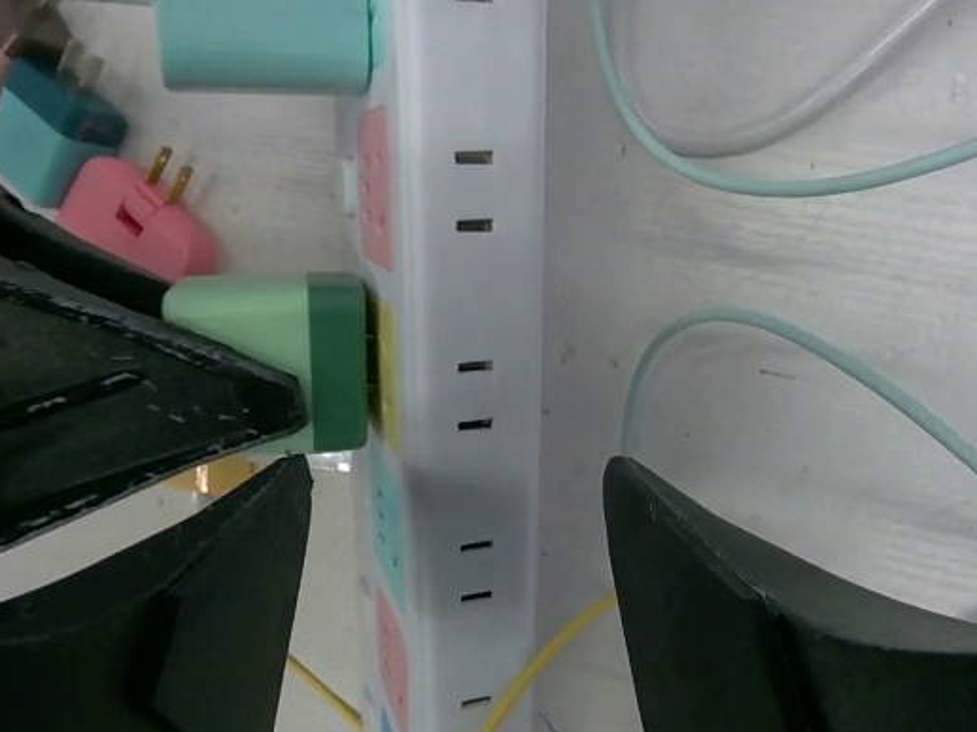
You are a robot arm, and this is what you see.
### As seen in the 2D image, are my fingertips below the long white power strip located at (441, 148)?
yes

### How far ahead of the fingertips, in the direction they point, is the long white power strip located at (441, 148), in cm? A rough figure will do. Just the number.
4

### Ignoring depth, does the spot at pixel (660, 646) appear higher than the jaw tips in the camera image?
no

